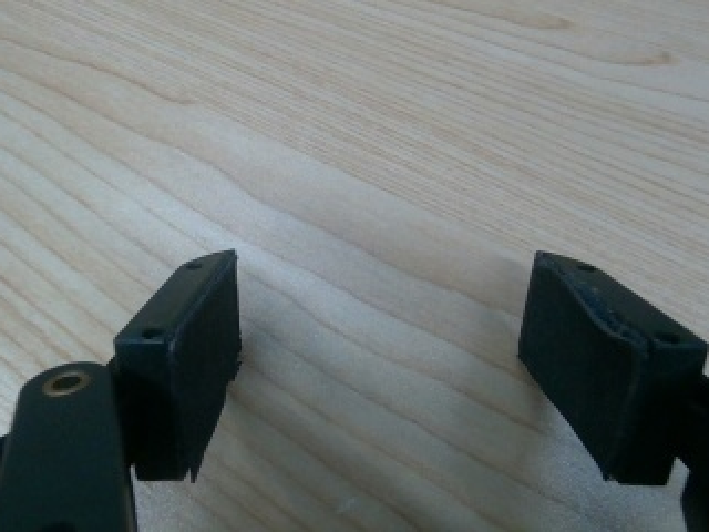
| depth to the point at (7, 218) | 121 millimetres |
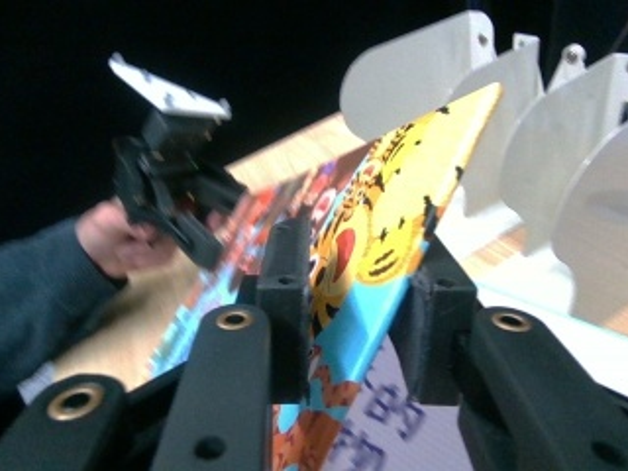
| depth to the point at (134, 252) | 372 millimetres |
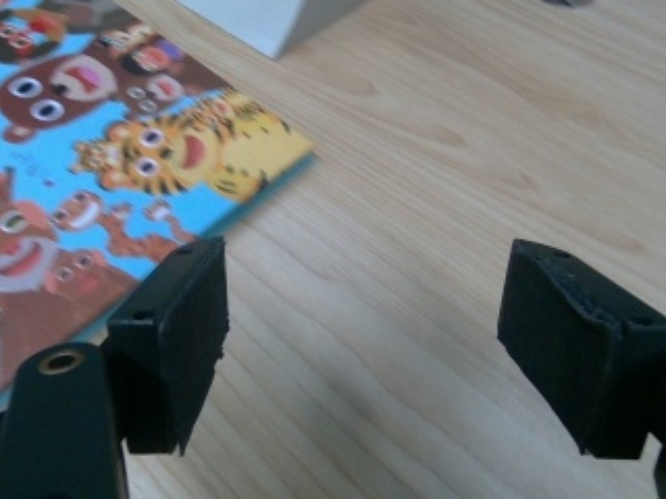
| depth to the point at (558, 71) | 241 millimetres |
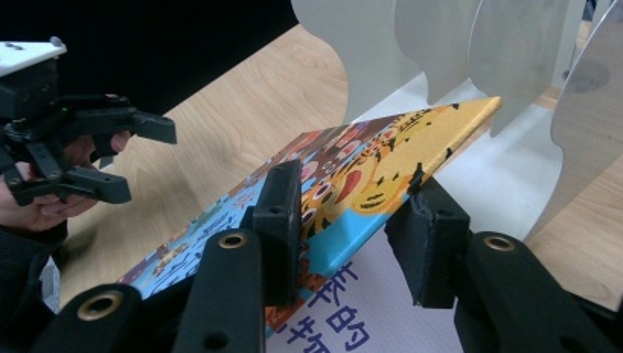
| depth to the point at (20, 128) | 248 millimetres |
